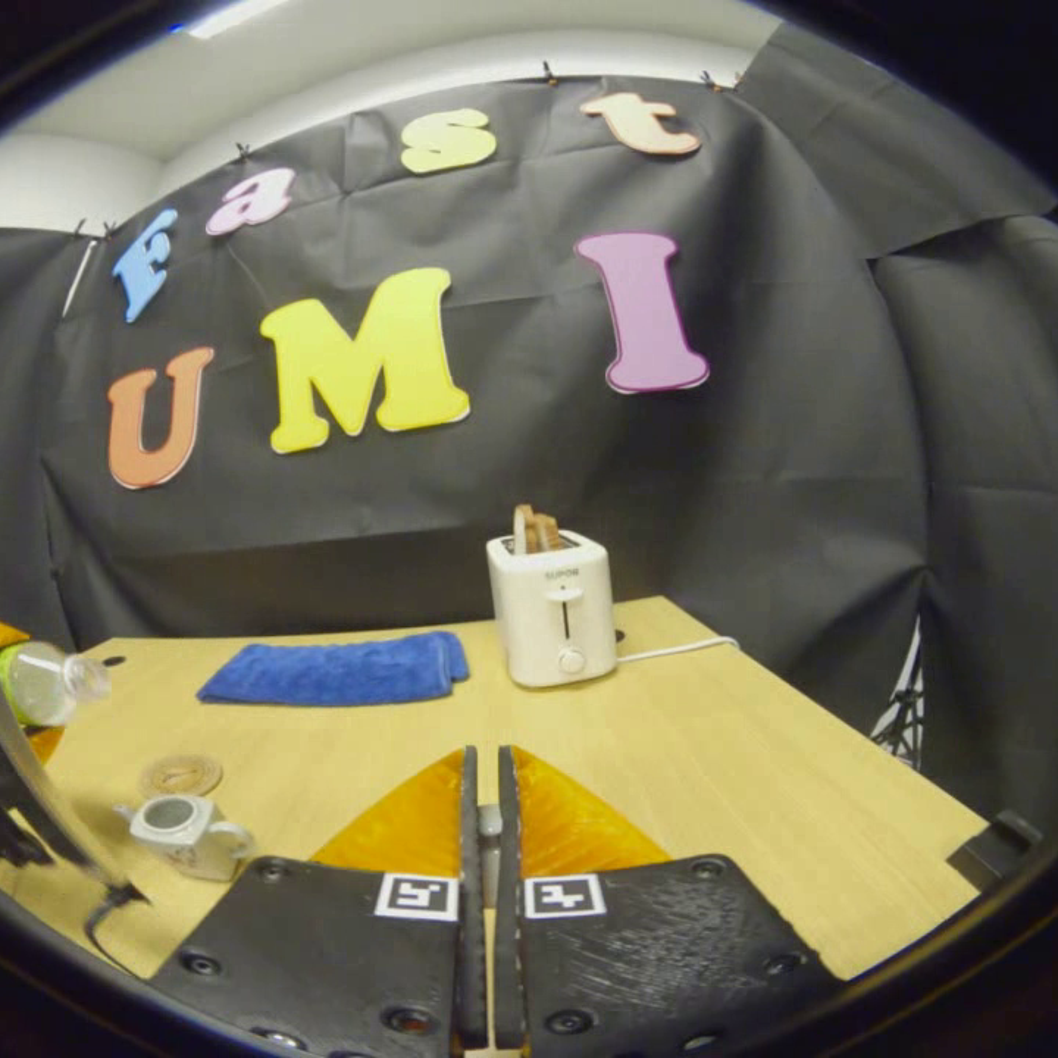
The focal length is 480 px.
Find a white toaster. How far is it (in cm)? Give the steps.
Location: (550, 585)
Edges: (496, 614), (612, 600)
Span in the image = √((612 - 496)² + (614 - 600)²) = 117 px
Actual span ≈ 12.2 cm
Depth = focal length × actual span / span in the image = 480 × 12.2 / 117 = 50.1 cm
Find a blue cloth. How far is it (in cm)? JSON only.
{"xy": [393, 670], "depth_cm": 56.7}
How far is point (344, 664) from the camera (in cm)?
60.0
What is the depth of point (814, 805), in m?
0.23
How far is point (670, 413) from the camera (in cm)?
59.0
